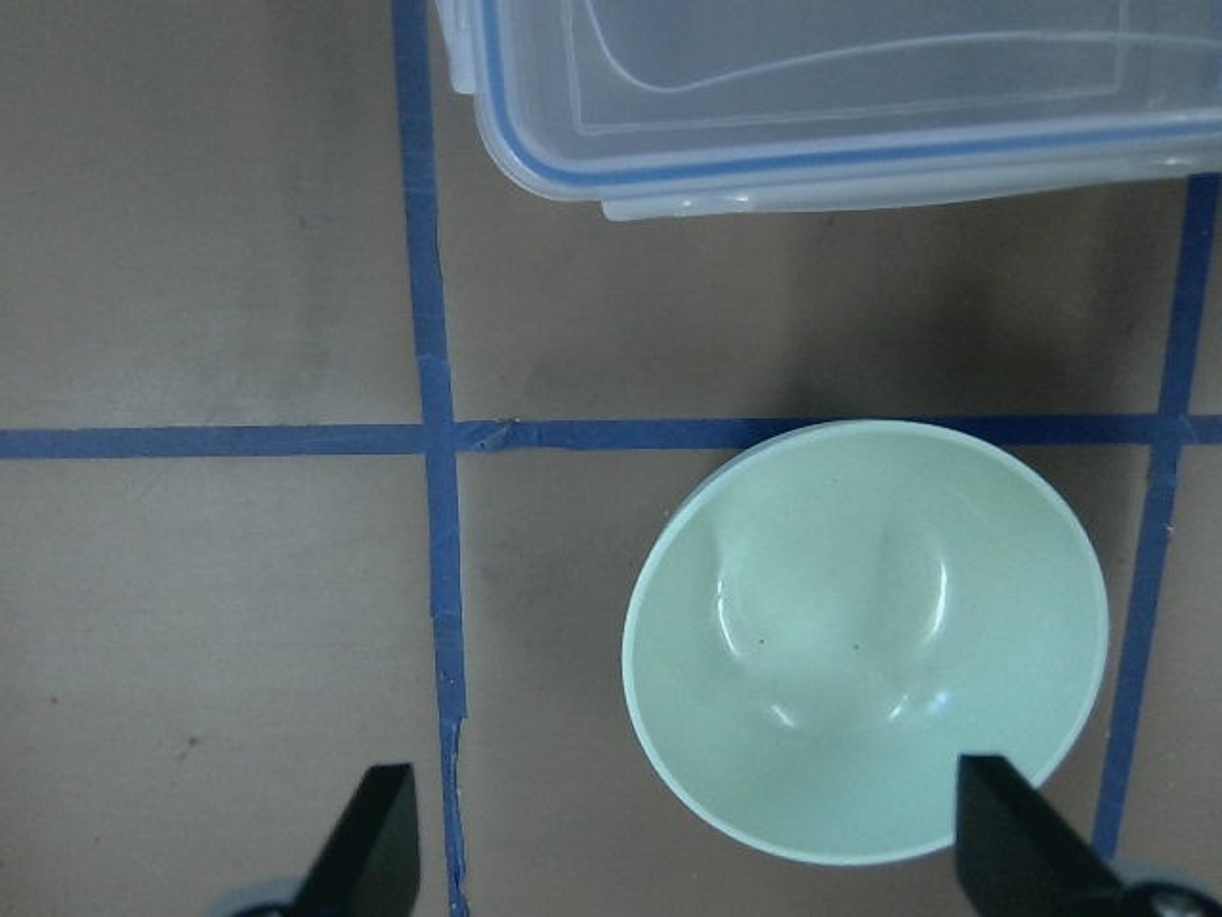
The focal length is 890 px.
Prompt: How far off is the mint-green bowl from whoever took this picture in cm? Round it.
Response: 30 cm

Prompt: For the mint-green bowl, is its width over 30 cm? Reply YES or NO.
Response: NO

